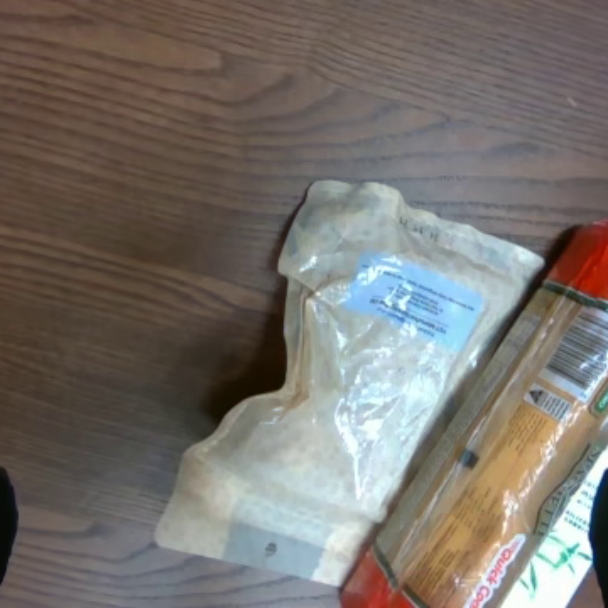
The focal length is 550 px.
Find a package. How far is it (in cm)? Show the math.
Pixel: (406, 284)
Endpoints: (266, 566), (431, 214)
Span in the image = √((431 − 266)² + (566 − 214)²) = 389 px
Actual span ≈ 21.8 cm
Depth = focal length × actual span / span in the image = 550 × 21.8 / 389 = 30.8 cm
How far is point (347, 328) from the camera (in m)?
0.284
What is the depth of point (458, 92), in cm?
31.0
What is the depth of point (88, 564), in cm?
33.5
